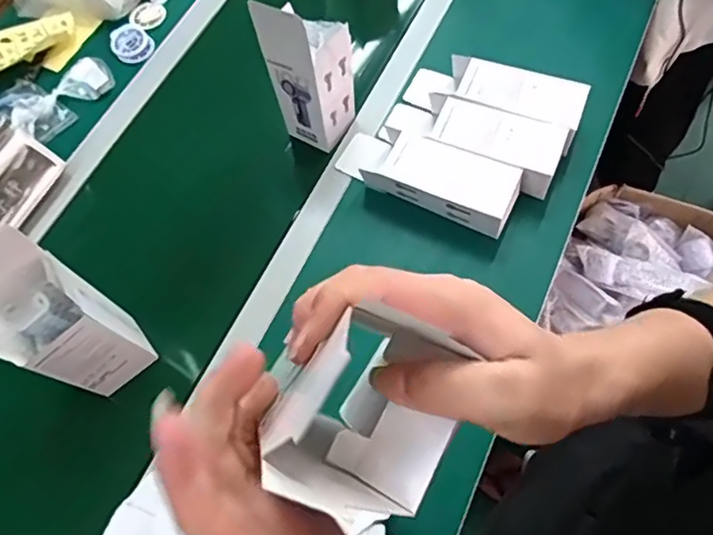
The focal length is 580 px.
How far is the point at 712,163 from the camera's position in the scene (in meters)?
1.566

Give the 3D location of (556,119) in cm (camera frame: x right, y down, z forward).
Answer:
(25.5, -18.9, 72.3)

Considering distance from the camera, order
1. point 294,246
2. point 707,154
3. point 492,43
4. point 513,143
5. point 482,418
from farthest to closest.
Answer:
1. point 707,154
2. point 492,43
3. point 294,246
4. point 513,143
5. point 482,418

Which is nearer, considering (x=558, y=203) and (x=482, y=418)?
(x=482, y=418)

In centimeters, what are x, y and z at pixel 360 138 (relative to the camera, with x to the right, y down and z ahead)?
(0.6, -18.5, 83.1)

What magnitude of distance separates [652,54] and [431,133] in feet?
1.615

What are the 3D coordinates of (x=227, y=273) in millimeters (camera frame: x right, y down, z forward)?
(-192, 9, 891)

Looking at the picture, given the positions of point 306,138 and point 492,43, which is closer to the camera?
point 306,138

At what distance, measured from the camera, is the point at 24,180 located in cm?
79.9

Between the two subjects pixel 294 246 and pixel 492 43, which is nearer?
pixel 294 246

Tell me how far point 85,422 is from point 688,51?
4.141 feet

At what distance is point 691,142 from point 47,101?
3.795ft

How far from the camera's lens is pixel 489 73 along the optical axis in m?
0.750

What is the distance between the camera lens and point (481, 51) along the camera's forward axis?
996mm

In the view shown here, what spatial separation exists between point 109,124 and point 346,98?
1.116 feet

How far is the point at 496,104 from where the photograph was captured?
0.740 metres

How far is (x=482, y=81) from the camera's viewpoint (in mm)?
747

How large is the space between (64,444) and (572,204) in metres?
0.985

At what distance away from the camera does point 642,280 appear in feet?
3.431

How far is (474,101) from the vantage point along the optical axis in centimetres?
74.3

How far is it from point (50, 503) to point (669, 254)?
1222 mm

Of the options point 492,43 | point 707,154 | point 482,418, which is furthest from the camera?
point 707,154

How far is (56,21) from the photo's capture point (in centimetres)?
95.8
